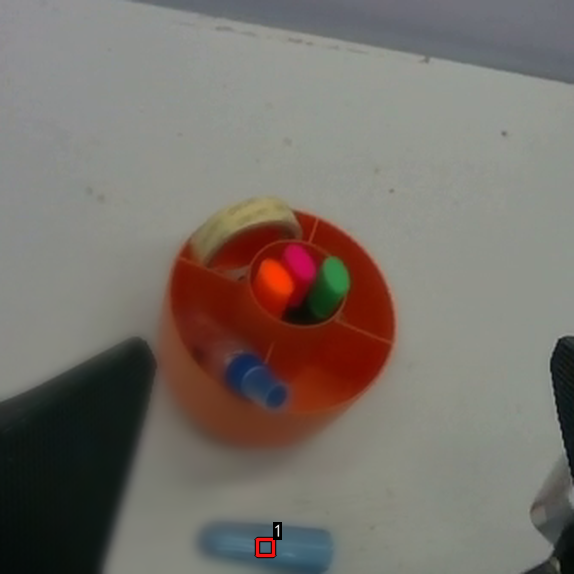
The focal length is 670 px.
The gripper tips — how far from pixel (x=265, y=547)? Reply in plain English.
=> 312 mm in a straight line.
